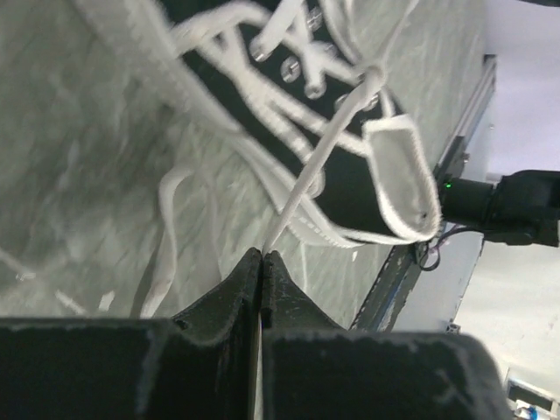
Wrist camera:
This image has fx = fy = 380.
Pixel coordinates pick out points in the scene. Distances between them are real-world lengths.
**How far do you reckon the spot at (195, 249) is from the spot at (78, 399)?**
Around 172 millimeters

**How far is the spot at (35, 120) from the spot at (168, 240)?**
Around 77 millimeters

**In this picture, how far from the camera is the spot at (78, 399)?**
Around 30 millimeters

**Is the spot at (269, 304) more than 50 millimeters from where the picture was taken?**
Yep

